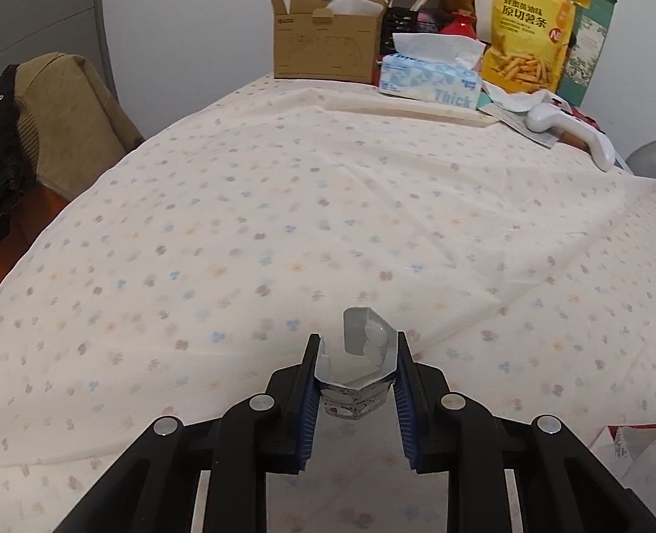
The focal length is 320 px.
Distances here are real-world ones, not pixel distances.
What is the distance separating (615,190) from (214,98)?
1.225 metres

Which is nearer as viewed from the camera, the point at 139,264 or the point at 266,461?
the point at 266,461

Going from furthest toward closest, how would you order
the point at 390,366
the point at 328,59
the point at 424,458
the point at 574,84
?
the point at 574,84 > the point at 328,59 > the point at 390,366 > the point at 424,458

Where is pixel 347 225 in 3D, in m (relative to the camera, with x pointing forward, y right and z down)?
(0.221, 0.013, -0.028)

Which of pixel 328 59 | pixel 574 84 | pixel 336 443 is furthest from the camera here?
pixel 574 84

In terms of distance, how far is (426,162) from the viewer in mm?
261

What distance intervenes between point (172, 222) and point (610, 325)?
1.108ft

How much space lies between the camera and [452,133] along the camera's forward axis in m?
0.330

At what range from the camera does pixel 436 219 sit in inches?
8.97

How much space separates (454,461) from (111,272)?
22.6 cm

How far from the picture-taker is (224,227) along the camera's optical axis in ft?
0.719

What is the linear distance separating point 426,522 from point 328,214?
20.1 cm

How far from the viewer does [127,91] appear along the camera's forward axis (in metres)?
1.123

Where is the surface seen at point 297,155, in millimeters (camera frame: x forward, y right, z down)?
(282, -29, -102)

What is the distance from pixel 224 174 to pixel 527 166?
292 mm

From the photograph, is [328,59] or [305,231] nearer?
[305,231]

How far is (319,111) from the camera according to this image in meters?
0.336

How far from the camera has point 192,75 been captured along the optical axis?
0.988m

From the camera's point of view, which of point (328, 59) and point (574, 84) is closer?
point (328, 59)

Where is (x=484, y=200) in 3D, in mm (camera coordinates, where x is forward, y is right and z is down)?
(245, 131, -57)

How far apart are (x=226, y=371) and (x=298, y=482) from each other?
6.4 cm

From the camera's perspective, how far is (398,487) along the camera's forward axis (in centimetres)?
11.6

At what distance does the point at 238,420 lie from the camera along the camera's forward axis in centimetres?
7.0
